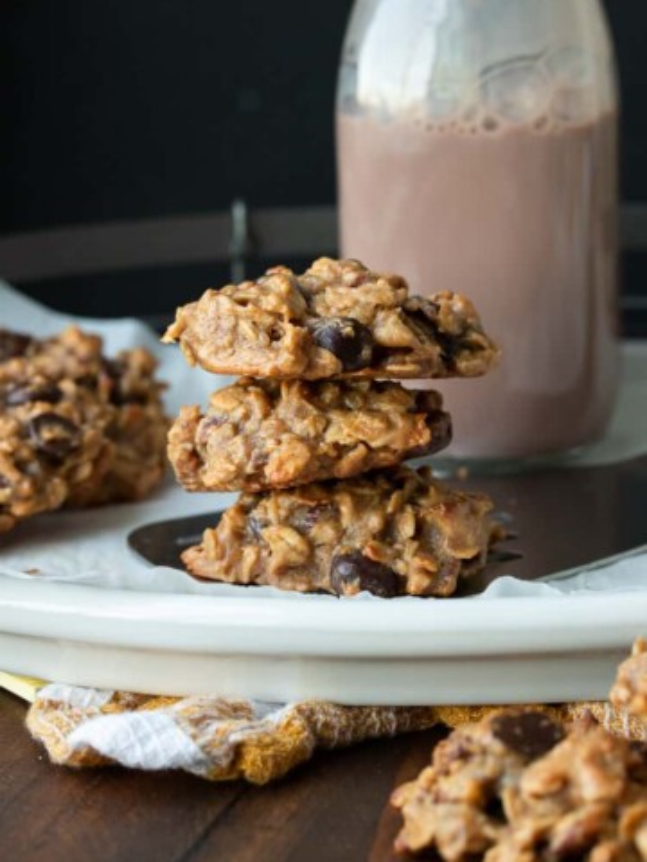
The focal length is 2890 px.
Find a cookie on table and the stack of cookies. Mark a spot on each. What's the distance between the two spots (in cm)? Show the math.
Cookie on table: at (333, 329), depth ~ 55.0 cm
Stack of cookies: at (329, 431), depth ~ 55.8 cm
Gap in the image plane ~ 2.0 cm
Depth gap = 55.8 - 55.0 = 0.8 cm
Total distance = sqrt(gap in the image plane**2 + depth gap**2) = sqrt(2.0**2 + 0.8**2) = 2.2 cm
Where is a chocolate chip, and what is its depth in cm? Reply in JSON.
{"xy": [527, 733], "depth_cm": 48.3}
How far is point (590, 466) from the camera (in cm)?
68.7
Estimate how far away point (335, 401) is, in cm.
56.4
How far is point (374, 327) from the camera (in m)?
0.557
